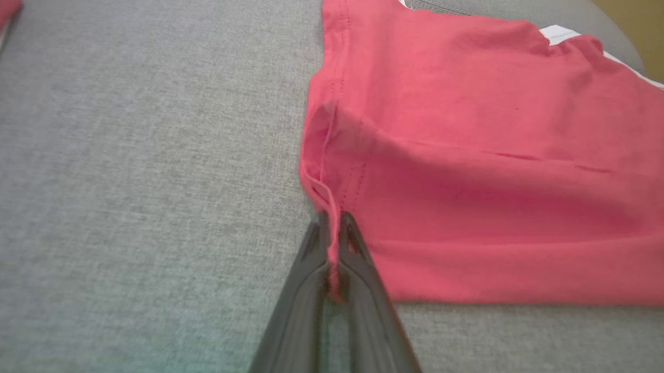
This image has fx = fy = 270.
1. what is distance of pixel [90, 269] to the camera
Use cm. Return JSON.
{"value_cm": 7.9}
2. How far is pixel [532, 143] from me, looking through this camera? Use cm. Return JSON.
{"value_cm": 14.0}
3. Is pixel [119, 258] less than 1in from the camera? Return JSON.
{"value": false}
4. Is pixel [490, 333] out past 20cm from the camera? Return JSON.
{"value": false}
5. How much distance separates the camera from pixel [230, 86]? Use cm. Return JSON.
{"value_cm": 13.1}
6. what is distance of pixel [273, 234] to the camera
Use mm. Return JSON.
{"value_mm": 95}
